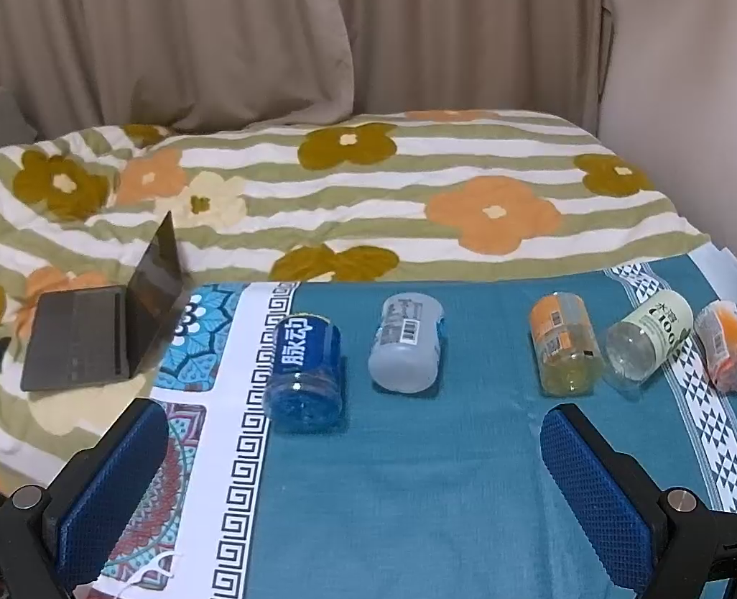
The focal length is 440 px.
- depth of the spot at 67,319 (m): 0.73
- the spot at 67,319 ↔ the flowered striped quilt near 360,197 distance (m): 0.68
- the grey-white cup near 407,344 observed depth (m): 0.36
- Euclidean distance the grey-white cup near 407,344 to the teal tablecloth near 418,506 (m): 0.13
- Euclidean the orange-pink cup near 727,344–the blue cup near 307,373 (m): 0.40
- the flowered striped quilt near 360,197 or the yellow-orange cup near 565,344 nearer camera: yellow-orange cup
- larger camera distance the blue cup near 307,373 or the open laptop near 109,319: open laptop
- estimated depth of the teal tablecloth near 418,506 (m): 0.32
